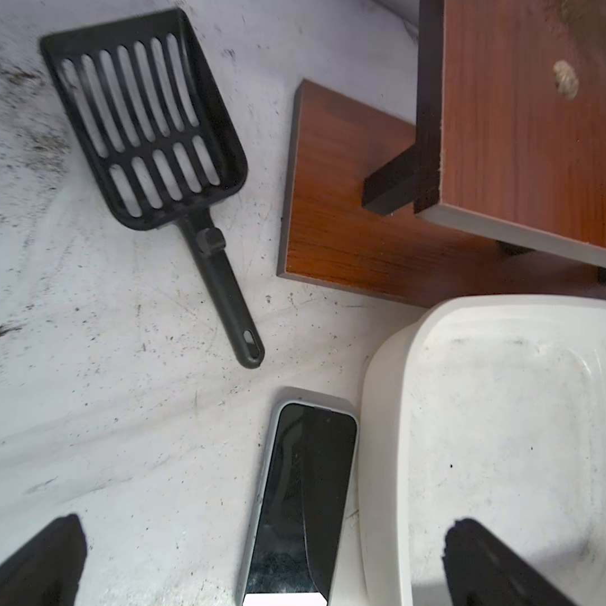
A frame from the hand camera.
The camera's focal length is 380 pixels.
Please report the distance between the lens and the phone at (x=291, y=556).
roughly 286 millimetres
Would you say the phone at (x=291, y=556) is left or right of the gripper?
right
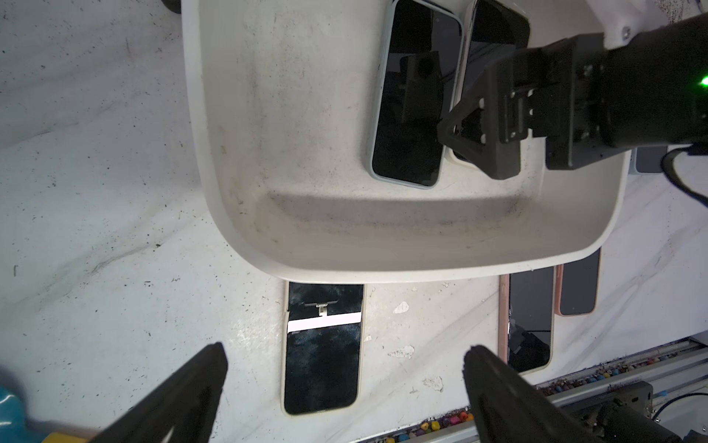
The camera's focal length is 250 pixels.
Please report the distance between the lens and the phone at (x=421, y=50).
roughly 235 millimetres
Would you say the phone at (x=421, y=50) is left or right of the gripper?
right
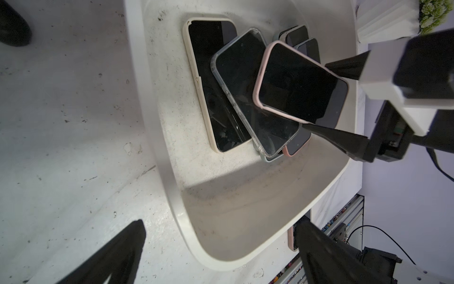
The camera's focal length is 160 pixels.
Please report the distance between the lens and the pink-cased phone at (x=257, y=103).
roughly 204 millimetres
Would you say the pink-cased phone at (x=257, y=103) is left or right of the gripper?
right
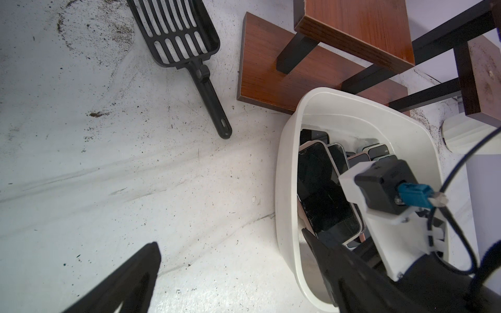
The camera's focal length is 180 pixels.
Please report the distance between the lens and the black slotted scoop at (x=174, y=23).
roughly 261 millimetres
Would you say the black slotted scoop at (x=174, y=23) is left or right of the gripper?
left
